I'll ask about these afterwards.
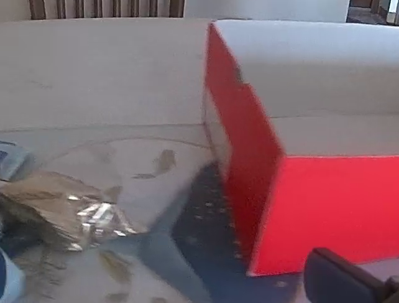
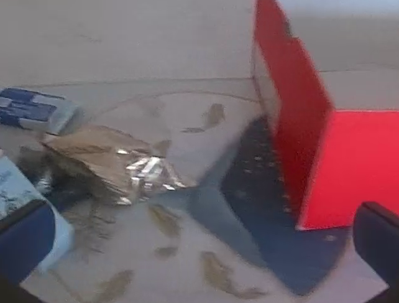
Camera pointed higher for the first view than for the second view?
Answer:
yes
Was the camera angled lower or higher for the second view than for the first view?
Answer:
lower
